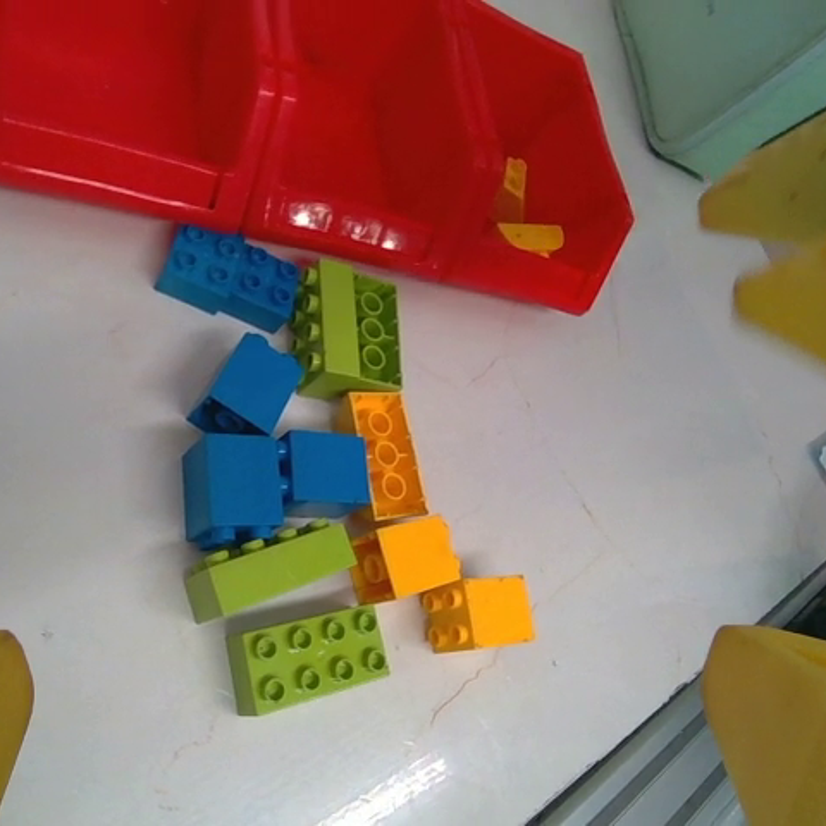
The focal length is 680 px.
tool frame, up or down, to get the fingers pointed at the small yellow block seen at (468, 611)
down

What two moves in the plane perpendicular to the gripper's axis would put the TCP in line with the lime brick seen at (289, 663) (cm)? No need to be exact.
left by 3 / down by 14

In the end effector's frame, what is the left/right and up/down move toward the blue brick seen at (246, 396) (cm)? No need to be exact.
left by 5 / down by 5

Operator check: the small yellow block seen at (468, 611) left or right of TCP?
right

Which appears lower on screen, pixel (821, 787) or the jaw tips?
pixel (821, 787)

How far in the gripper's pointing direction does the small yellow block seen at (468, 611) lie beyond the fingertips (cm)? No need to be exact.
17

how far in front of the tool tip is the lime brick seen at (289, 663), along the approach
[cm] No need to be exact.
13

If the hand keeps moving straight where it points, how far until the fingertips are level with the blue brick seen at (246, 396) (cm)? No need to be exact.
19

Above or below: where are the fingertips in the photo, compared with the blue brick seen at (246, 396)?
below

